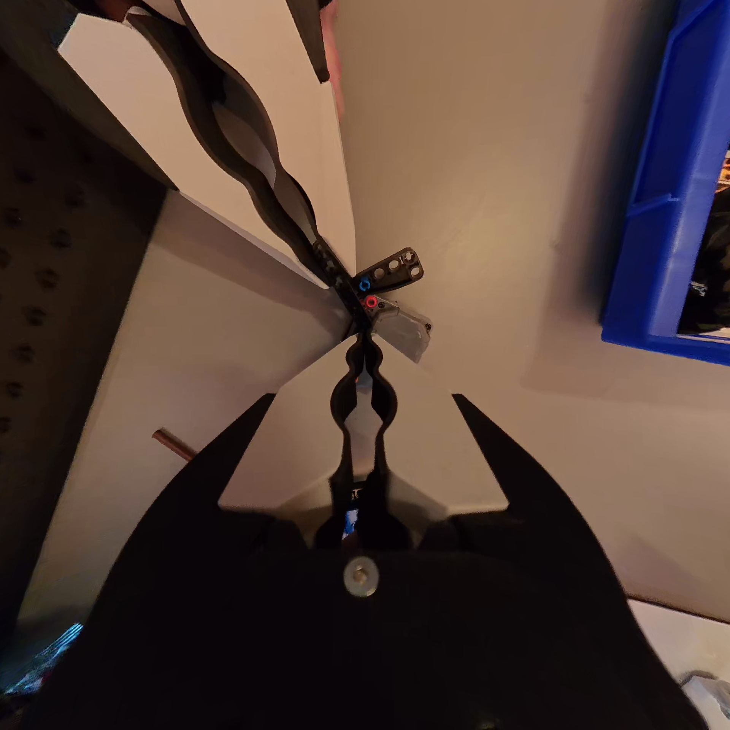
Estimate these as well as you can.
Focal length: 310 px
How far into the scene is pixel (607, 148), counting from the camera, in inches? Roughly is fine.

7

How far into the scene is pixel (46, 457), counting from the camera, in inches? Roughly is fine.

7

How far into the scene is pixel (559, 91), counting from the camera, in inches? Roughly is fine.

7

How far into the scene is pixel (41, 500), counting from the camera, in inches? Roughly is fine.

7

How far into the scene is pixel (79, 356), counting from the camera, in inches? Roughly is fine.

7

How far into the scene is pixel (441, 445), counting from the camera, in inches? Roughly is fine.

3

